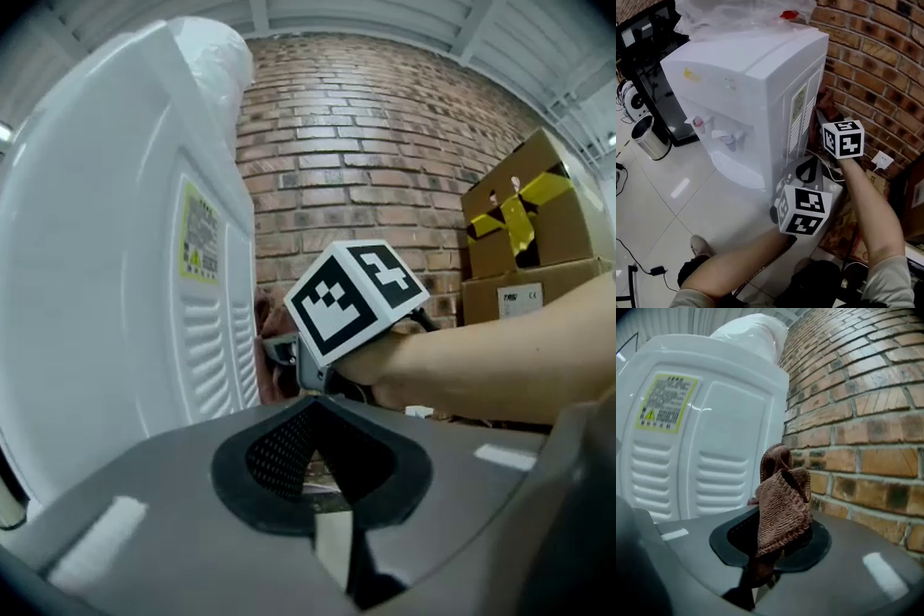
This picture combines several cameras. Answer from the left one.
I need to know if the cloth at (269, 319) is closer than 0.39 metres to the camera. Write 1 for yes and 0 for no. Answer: 1
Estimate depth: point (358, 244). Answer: 0.123 metres
